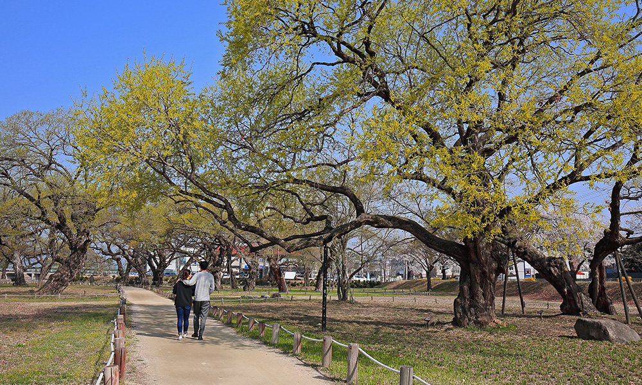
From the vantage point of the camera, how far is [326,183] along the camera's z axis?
758 inches

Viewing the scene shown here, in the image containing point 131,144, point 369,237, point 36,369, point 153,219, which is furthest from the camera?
point 153,219

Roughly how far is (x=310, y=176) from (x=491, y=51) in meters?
8.06

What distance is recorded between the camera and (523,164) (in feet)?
39.2

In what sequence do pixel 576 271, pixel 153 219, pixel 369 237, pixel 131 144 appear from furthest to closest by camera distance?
1. pixel 153 219
2. pixel 369 237
3. pixel 576 271
4. pixel 131 144

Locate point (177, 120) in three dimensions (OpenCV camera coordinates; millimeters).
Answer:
(-4751, -2391, 15219)

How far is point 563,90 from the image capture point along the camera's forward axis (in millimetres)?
11844

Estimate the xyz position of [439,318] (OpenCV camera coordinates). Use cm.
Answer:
(503, 536, 1953)

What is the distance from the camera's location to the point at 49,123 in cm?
2897

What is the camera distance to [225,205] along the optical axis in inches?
631

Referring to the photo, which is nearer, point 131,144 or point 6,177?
point 131,144

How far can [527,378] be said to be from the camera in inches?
335

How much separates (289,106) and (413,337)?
8581 mm

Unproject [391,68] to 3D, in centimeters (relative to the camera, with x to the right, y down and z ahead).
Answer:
(243, -427, 1587)

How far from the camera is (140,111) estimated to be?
14578mm

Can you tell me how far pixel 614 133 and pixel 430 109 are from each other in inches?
186

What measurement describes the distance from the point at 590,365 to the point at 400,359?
3.84 meters

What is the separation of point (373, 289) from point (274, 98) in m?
44.6

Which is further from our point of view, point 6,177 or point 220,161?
point 6,177

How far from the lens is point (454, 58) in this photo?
1408cm

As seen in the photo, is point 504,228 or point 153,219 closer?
point 504,228

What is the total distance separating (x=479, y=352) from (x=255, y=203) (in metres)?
9.74

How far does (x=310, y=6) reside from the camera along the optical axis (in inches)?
543
